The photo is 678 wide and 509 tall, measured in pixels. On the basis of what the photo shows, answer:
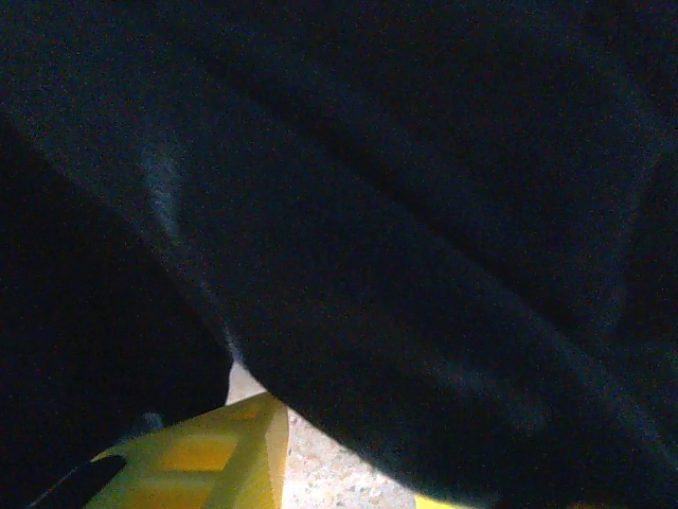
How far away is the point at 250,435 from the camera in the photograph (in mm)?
70

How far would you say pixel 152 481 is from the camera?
58 mm

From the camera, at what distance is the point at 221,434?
0.233 feet

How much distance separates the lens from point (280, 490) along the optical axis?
0.281ft

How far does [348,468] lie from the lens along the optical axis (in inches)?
4.88

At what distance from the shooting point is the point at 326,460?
0.125m

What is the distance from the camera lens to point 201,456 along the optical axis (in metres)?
0.073

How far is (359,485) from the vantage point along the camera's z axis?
0.124m
